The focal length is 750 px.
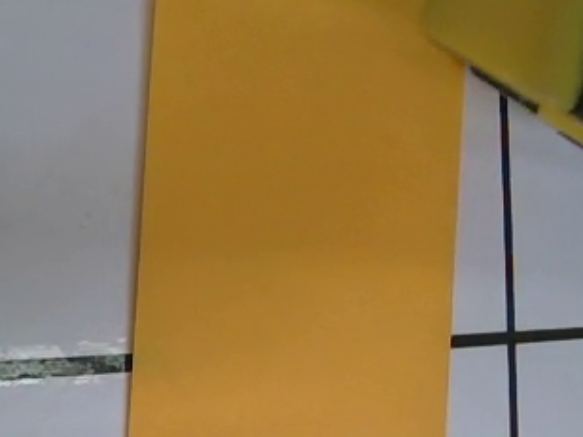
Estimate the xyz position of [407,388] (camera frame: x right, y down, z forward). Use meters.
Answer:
(0.032, 0.047, 0.208)

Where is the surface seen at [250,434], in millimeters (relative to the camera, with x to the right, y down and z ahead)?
(-9, 51, 174)

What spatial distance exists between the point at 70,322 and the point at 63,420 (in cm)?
2.0

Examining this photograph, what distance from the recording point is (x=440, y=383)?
0.216 meters

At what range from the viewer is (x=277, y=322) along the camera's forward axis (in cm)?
18.3

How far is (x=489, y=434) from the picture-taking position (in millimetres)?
228

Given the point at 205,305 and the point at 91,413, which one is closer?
the point at 91,413

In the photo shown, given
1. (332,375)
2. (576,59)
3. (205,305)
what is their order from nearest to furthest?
1. (576,59)
2. (205,305)
3. (332,375)

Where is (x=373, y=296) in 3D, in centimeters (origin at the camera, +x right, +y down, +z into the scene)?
(2.2, 2.1, 20.4)

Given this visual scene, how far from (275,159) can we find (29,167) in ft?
0.206

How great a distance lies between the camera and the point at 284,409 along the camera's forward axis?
181 millimetres

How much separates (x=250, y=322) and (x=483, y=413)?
0.090 m

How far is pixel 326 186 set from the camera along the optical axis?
0.198 m

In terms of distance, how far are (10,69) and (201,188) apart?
0.162 feet

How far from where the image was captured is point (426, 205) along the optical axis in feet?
0.724

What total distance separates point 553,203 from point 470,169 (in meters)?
0.041

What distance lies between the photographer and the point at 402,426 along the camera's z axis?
0.205 metres

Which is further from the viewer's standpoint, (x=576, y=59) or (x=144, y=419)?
(x=144, y=419)

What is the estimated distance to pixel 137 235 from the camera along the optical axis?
0.163 metres

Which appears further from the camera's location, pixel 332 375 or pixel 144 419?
pixel 332 375

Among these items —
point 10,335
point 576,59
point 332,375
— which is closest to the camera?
point 576,59

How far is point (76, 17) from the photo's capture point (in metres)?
0.160

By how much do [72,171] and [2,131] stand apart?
1.6cm
